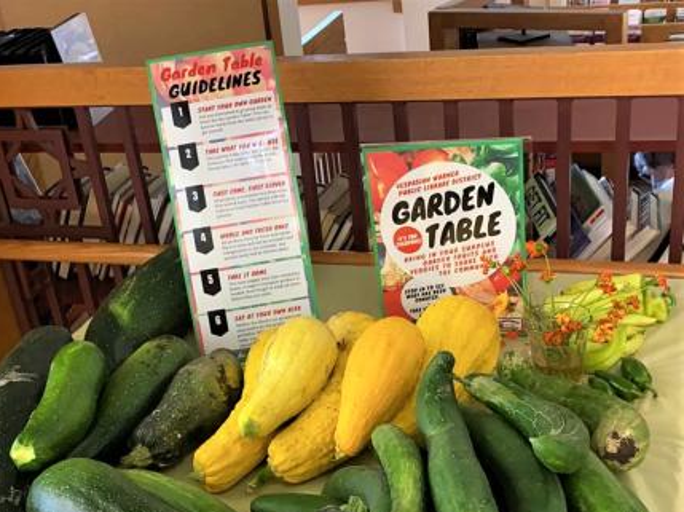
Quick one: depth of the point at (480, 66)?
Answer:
Roughly 192 cm.
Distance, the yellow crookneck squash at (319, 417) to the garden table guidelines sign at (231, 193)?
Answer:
Roughly 38 cm.
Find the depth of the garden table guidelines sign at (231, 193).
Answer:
Roughly 181 cm.
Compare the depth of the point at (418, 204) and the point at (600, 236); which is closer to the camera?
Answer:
The point at (418, 204).
